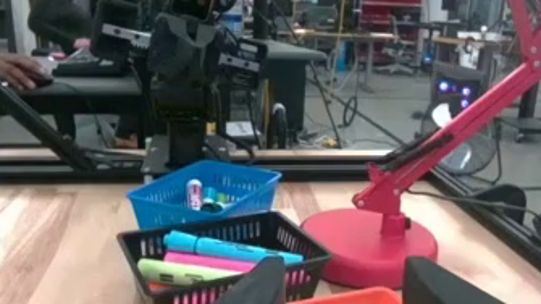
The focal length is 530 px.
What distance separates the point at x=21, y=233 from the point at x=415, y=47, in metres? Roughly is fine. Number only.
4.26
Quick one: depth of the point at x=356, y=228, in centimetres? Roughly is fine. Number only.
54
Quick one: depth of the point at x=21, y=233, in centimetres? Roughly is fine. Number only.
58
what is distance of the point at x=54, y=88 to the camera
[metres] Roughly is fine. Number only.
1.10
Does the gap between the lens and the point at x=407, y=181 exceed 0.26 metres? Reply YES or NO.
YES
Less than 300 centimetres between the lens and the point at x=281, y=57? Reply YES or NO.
YES
